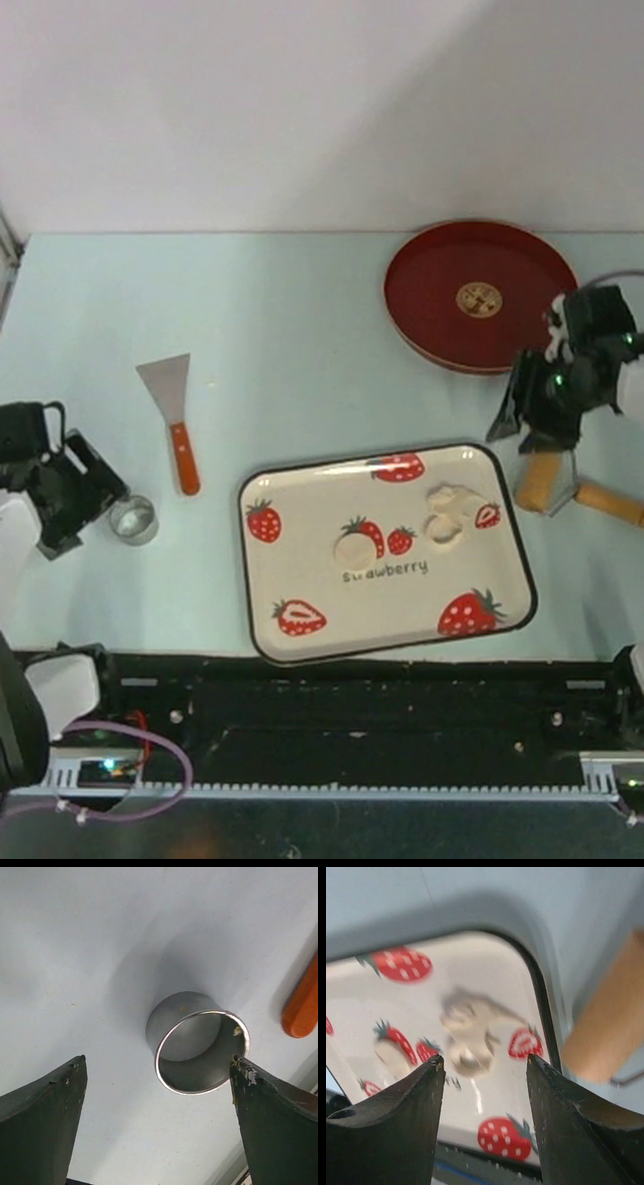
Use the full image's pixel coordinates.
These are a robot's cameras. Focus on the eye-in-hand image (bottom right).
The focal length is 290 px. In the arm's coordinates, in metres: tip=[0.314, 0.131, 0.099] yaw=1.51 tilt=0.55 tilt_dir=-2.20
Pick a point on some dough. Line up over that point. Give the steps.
Dough: pixel (467, 1017)
Spot straight below the gripper: (535, 996)
Gap right in the image ≈ -0.062 m
Gap up in the image ≈ -0.038 m
Image right, in the arm's axes = (cos(yaw), sin(yaw)) = (cos(1.51), sin(1.51)) = (0.061, 0.998)
Image up, in the arm's axes = (-sin(yaw), cos(yaw)) = (-0.998, 0.061)
Move = gap right × image right + gap up × image up = -0.062 × (0.061, 0.998) + (-0.038) × (-0.998, 0.061) = (0.034, -0.064) m
Goal = tip + move = (0.314, 0.131) + (0.034, -0.064) = (0.348, 0.067) m
Distance to move = √(0.034² + (-0.064)²) = 0.072 m
Lined up before moving (within 0.02 m)? 0.072 ≥ 0.02, so no
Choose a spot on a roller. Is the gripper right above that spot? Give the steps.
Roller: pixel (627, 1026)
Spot straight below the gripper: (535, 996)
Gap right in the image ≈ 0.063 m
Gap up in the image ≈ 0.009 m (measured in the arm's xy plane; from this camera angle, the point appears below the landing spot)
Image right, in the arm's axes = (cos(yaw), sin(yaw)) = (cos(1.51), sin(1.51)) = (0.061, 0.998)
Image up, in the arm's axes = (-sin(yaw), cos(yaw)) = (-0.998, 0.061)
Move = gap right × image right + gap up × image up = 0.063 × (0.061, 0.998) + 0.009 × (-0.998, 0.061) = (-0.005, 0.063) m
Goal = tip + move = (0.314, 0.131) + (-0.005, 0.063) = (0.309, 0.194) m
Distance to move = √((-0.005)² + 0.063²) = 0.063 m
Lined up (within 0.02 m)? 0.063 ≥ 0.02, so no
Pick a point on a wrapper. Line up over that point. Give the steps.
Wrapper: pixel (391, 1056)
Spot straight below the gripper: (535, 996)
Gap right in the image ≈ -0.166 m
Gap up in the image ≈ -0.120 m
Image right, in the arm's axes = (cos(yaw), sin(yaw)) = (cos(1.51), sin(1.51)) = (0.061, 0.998)
Image up, in the arm's axes = (-sin(yaw), cos(yaw)) = (-0.998, 0.061)
Move = gap right × image right + gap up × image up = -0.166 × (0.061, 0.998) + (-0.120) × (-0.998, 0.061) = (0.110, -0.173) m
Goal = tip + move = (0.314, 0.131) + (0.110, -0.173) = (0.424, -0.042) m
Distance to move = √(0.110² + (-0.173)²) = 0.205 m
Lined up before moving (within 0.02 m)? 0.205 ≥ 0.02, so no
